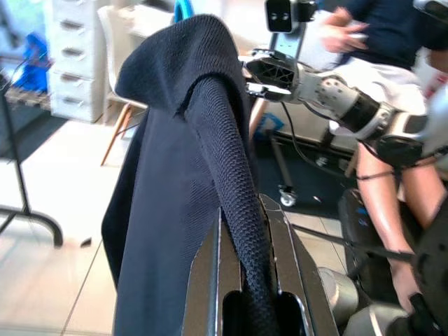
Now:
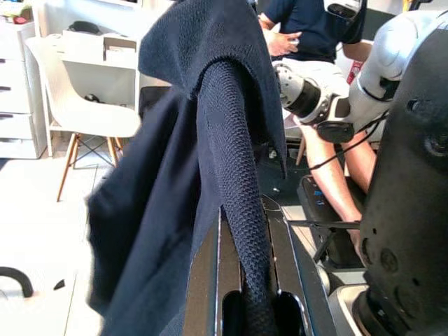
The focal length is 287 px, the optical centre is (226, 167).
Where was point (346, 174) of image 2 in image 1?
[400, 198]
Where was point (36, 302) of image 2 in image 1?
[63, 254]
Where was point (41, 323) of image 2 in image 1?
[63, 275]
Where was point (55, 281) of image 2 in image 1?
[83, 238]
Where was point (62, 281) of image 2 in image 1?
[89, 239]
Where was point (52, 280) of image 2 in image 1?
[81, 238]
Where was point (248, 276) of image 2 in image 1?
on the gripper
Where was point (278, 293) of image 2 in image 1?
on the gripper
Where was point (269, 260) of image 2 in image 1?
on the gripper
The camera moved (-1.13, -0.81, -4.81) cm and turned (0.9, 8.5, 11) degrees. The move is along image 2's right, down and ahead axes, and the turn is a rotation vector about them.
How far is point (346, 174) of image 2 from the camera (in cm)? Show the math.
Match in image 1: (400, 198)
Lens distortion: small
With the camera's turn undone = (400, 198) rotated by (-0.9, -8.5, -11) degrees = (349, 173)
Parallax in x = 349 - 346 = 3 px, too small to triangulate
Depth by eye ≈ 115.9 cm
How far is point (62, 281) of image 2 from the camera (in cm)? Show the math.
Match in image 1: (89, 239)
Lens distortion: small
With the camera's turn undone = (89, 239) rotated by (-0.9, -8.5, -11) degrees = (51, 282)
Parallax in x = 51 - 62 = -11 px
Pixels from centre = 51 - 226 = -175 px
Depth = (focal length × move right - pixels from centre × move ahead) / parallax = (287 × (-1.13) - (-175) × (-4.81)) / (-11) = (-324.31 - 841.75) / (-11) = -1166.06 / (-11) = 106.0 cm
